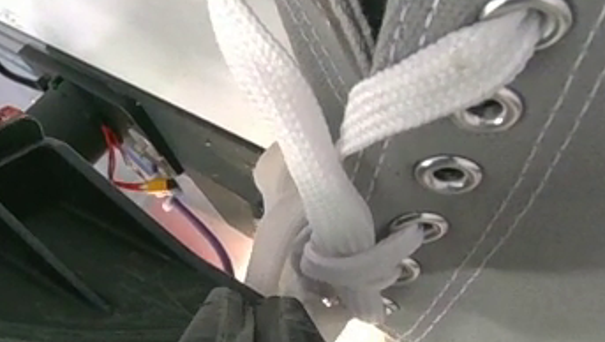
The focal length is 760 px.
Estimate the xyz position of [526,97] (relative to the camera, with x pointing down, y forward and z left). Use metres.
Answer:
(-0.009, 0.095, -0.027)

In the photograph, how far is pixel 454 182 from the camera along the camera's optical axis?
112 mm

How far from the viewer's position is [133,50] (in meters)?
0.39

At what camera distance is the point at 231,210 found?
50.6 centimetres

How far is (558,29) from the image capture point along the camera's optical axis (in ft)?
0.28

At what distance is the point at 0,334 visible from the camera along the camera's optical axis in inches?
5.92

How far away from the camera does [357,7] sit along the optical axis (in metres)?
0.10

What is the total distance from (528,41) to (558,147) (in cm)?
2.1

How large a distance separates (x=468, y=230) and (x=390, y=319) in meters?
0.04

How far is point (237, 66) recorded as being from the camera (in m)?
0.11

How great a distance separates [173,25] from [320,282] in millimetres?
201

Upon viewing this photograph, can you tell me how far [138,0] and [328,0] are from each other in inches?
9.48

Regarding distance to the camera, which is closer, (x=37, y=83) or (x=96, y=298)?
(x=96, y=298)

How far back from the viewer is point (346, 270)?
0.13 meters

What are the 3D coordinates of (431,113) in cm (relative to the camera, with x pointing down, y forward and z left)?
(-0.7, 9.6, -1.6)

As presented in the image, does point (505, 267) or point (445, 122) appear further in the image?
point (505, 267)

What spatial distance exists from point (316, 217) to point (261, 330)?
0.067ft

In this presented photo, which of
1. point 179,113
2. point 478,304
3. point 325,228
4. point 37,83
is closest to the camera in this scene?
point 325,228

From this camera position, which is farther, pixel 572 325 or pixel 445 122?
pixel 572 325

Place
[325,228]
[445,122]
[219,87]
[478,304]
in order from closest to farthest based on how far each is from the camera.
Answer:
[445,122]
[325,228]
[478,304]
[219,87]

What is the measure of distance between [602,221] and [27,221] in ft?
0.43

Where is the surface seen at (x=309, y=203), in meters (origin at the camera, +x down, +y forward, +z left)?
(0.005, 0.120, -0.001)

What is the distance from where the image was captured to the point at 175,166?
51.2 cm
